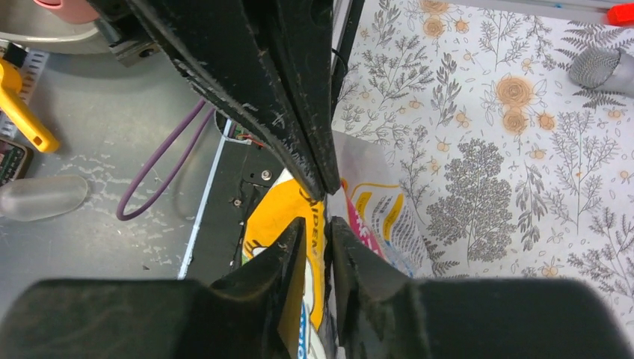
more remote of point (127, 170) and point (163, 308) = point (127, 170)
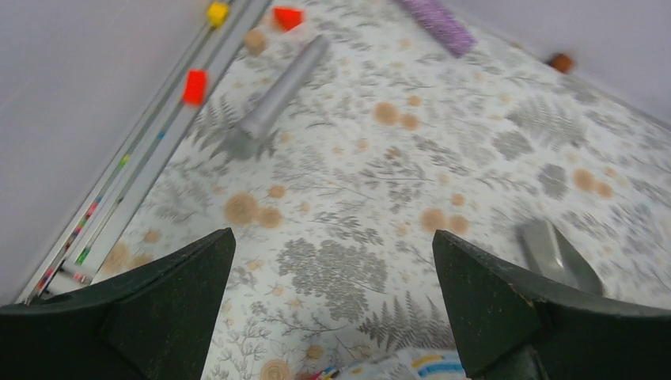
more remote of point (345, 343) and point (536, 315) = point (345, 343)
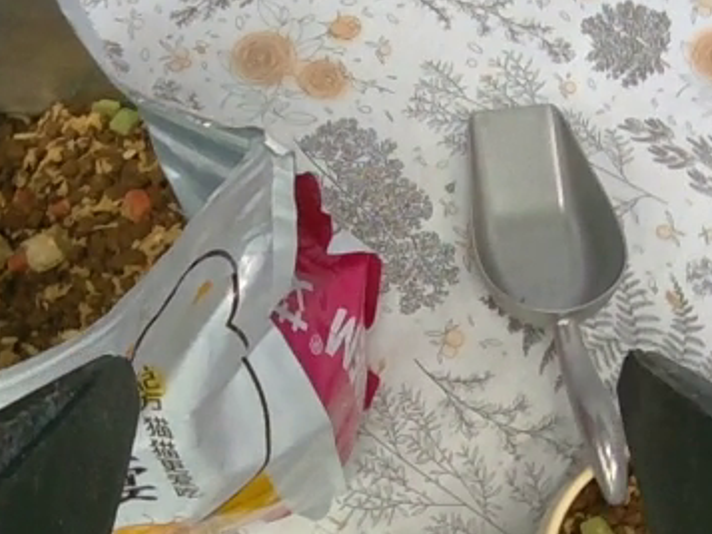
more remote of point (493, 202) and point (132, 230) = point (493, 202)
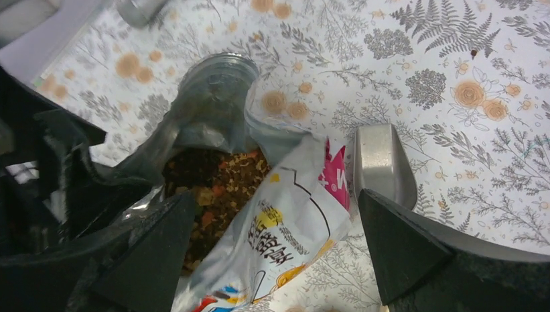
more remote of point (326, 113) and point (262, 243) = point (326, 113)
